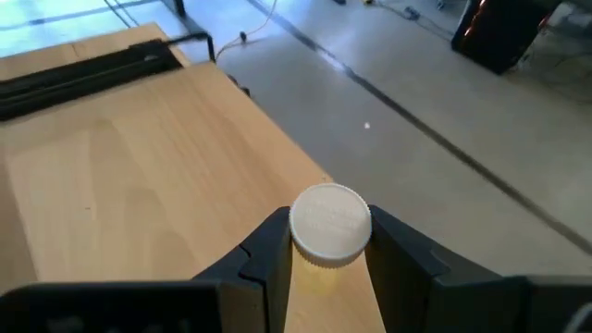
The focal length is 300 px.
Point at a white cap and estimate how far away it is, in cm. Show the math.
Pixel: (329, 211)
Edges: (330, 183), (330, 266)
Span in pixels = 266 - 183 = 83 px
Actual span ≈ 2.6 cm
Depth = focal length × actual span / span in pixels = 300 × 2.6 / 83 = 9.4 cm
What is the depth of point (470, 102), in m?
2.00
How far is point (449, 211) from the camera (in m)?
1.45
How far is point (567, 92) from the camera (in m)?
2.17
